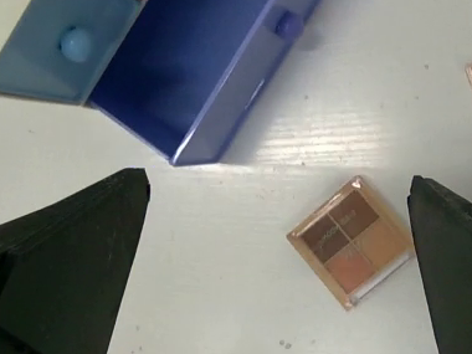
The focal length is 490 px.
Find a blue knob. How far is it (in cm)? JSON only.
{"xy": [77, 41], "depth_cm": 26.1}
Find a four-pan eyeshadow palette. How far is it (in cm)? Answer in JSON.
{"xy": [353, 242], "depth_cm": 34.1}
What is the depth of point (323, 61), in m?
0.358
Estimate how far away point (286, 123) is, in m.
0.361
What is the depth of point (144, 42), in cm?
38.7
